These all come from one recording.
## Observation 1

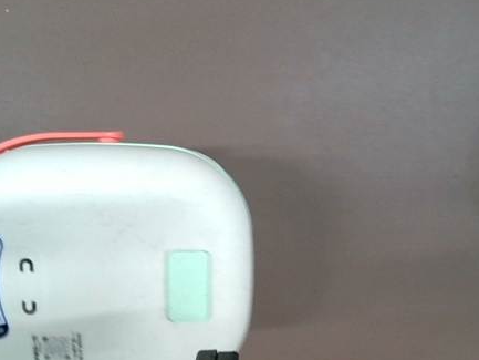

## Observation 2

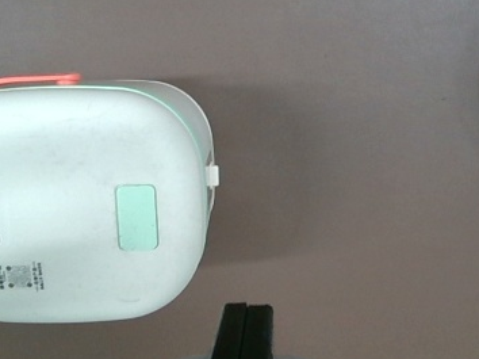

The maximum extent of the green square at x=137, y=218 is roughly four centimetres.
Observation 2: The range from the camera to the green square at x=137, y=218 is thirty-four centimetres.
